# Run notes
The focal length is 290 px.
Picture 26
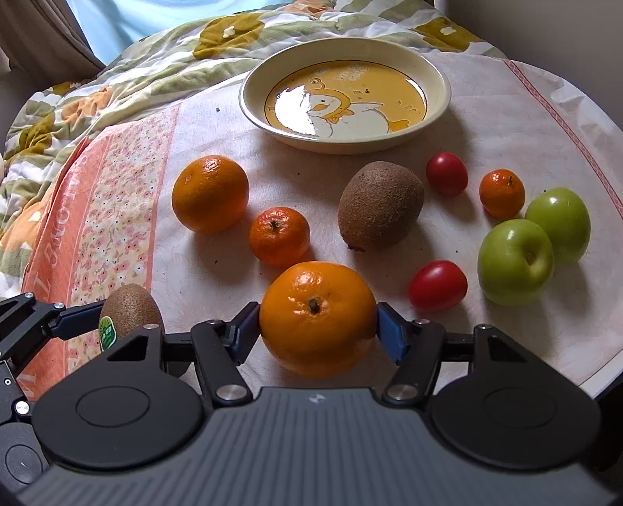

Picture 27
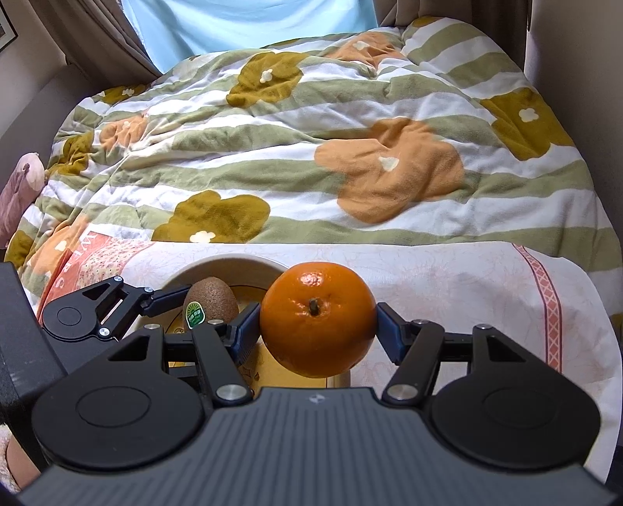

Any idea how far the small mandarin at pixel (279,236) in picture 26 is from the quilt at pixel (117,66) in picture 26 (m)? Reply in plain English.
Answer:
~1.332 metres
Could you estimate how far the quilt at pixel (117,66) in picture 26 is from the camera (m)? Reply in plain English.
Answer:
About 0.872 metres.
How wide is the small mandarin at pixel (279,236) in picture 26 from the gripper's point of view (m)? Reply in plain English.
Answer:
0.038 metres or so.
